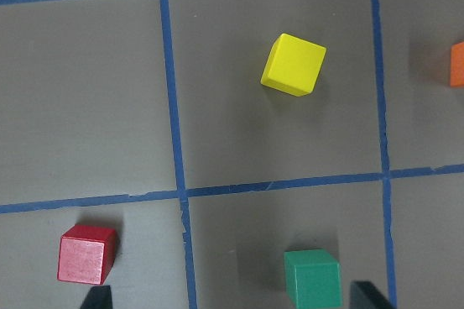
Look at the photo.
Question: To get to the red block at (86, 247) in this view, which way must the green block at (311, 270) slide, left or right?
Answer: left

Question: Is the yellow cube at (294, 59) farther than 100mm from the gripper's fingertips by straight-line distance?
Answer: yes

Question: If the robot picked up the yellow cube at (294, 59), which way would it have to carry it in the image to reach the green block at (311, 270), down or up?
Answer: down

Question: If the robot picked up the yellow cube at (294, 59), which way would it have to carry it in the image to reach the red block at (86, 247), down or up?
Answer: down

